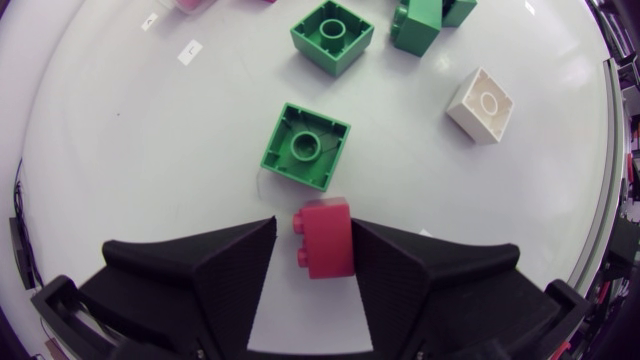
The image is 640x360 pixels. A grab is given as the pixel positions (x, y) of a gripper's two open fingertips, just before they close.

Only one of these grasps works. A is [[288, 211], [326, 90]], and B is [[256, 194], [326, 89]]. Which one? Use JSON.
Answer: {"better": "B", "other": "blocked"}

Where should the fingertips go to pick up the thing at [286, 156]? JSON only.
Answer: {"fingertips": [[247, 192], [362, 98]]}

